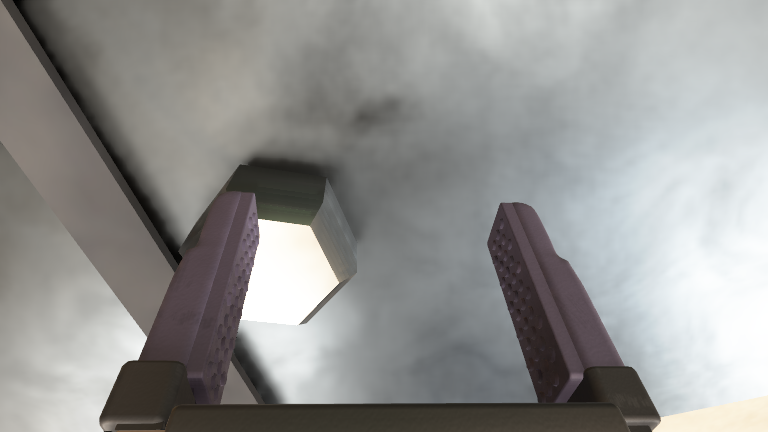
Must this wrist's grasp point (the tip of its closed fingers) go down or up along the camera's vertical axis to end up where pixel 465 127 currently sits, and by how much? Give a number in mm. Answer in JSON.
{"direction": "up", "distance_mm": 36}

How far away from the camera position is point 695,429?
5.583 feet

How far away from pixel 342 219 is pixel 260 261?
3.9 centimetres

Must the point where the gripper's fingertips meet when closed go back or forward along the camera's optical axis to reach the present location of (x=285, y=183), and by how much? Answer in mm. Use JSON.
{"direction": "forward", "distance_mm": 43}

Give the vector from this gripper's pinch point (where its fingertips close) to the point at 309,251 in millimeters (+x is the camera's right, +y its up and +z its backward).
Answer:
(-26, -12, -36)

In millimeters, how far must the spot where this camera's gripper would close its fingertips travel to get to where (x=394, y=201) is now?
62

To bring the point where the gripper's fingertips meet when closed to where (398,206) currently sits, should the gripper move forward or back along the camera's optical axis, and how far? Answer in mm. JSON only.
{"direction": "forward", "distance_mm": 63}

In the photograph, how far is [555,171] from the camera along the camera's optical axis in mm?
189

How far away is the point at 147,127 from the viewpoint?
171mm

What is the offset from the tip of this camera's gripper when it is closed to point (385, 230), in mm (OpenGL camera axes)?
(2, -6, -69)

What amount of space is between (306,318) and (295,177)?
0.06 metres

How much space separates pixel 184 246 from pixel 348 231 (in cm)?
6.5

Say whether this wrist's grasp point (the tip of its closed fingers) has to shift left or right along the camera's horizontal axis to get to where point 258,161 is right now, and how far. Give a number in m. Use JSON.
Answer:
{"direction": "left", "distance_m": 0.049}

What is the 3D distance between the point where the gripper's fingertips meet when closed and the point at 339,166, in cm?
5.9

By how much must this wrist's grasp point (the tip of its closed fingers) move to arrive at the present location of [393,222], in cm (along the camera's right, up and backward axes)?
(0.6, -0.2, -6.7)

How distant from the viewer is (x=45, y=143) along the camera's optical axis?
0.16 metres

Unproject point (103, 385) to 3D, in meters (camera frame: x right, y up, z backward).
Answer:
(-0.150, -0.091, -0.239)

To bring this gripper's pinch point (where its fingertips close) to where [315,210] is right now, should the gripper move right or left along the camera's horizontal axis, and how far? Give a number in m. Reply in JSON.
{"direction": "left", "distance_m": 0.023}

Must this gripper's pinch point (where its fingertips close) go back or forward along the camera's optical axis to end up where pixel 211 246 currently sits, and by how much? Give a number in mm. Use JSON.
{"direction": "back", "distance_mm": 27}

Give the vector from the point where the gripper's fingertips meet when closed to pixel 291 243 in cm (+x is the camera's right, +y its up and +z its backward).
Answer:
(-3.2, -0.9, -3.4)
